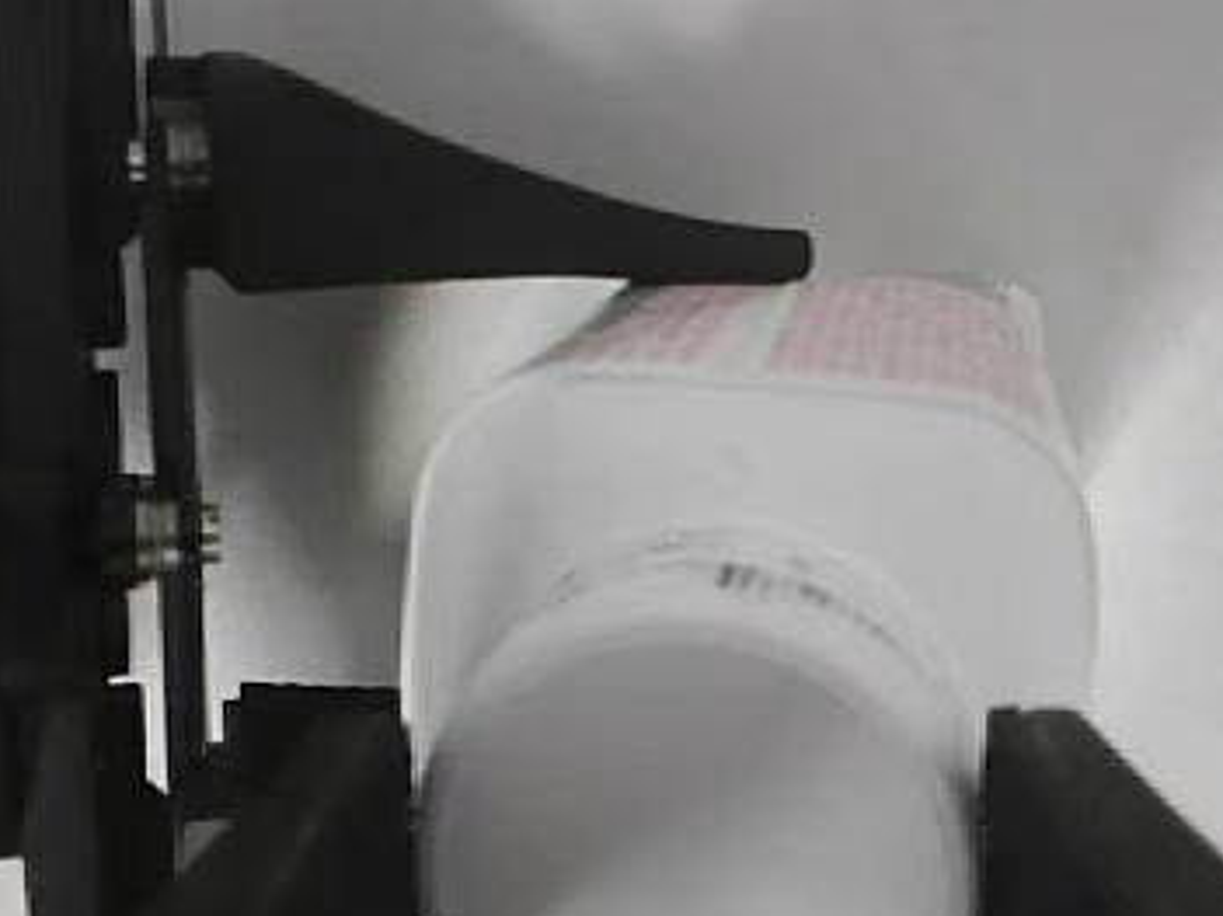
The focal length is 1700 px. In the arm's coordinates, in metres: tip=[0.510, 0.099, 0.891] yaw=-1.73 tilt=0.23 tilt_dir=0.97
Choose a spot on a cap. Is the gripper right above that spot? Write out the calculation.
Cap: at (695, 882)
Going straight down, the gripper lands at: (705, 842)
Offset right in the picture ~ 0.001 m
Offset up in the picture ~ 0.001 m
Picture right, in the arm's axes = (cos(yaw), sin(yaw)) = (cos(-1.73), sin(-1.73)) = (-0.159, -0.987)
Picture up, in the arm's axes = (-sin(yaw), cos(yaw)) = (0.987, -0.159)
Move = offset right * picture right + offset up * picture up = 0.001 * (-0.159, -0.987) + 0.001 * (0.987, -0.159) = (0.001, -0.001) m
New position = tip + move = (0.510, 0.099) + (0.001, -0.001) = (0.511, 0.098) m
Length of the move = sqrt(0.001**2 + (-0.001)**2) = 0.001 m
Lined up (within 0.02 m)? 0.001 < 0.02, so yes
